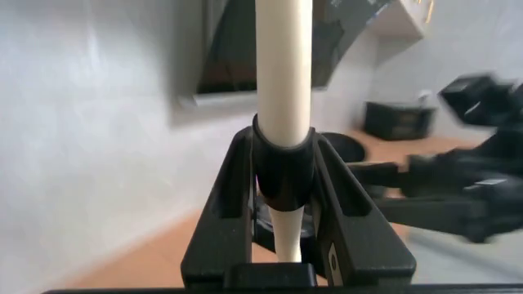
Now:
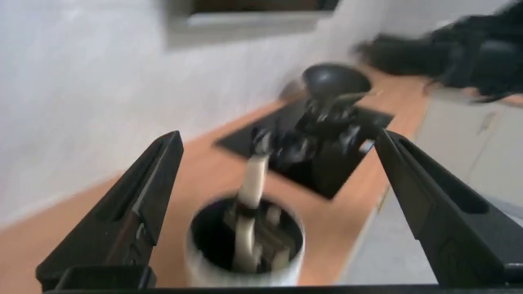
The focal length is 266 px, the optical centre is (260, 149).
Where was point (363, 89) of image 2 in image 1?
[358, 158]
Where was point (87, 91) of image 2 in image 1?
[88, 173]
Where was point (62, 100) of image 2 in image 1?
[61, 183]
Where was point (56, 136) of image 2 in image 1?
[49, 222]
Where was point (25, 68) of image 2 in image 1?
[28, 154]
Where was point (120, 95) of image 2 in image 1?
[121, 174]
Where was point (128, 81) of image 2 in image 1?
[131, 160]
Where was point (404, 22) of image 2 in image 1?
[390, 92]
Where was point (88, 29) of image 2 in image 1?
[97, 114]
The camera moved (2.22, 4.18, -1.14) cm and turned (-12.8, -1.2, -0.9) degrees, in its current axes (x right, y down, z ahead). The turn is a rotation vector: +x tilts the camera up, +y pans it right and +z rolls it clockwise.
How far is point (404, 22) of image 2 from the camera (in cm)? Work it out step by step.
Match in image 1: (390, 92)
Lens distortion: small
Corrected for the turn = (390, 92) rotated by (12.8, 1.2, 0.9) degrees = (409, 27)
Disparity in x = 409 − 404 = 5 px, too small to triangulate
Estimated depth ≈ 165.1 cm
